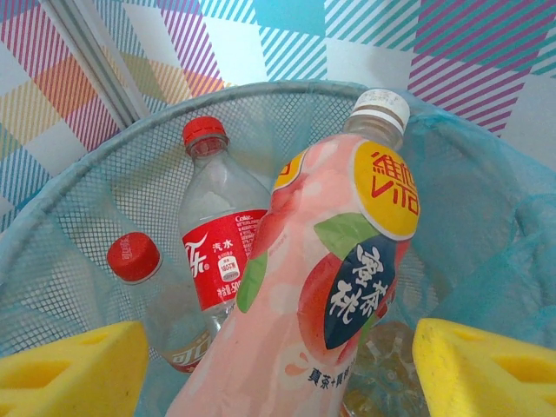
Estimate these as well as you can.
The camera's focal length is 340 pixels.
Is the bin at pixel column 79, row 218 left or right of the robot hand? Use a full sentence.
To center on the bin at pixel column 79, row 218, the arm must translate left.

Tell me the distance from the viewpoint to the bin at pixel column 79, row 218. Use centimetres. Roughly is fine. Use a full sentence.
Measured from the camera, the bin at pixel column 79, row 218 is 21 centimetres away.

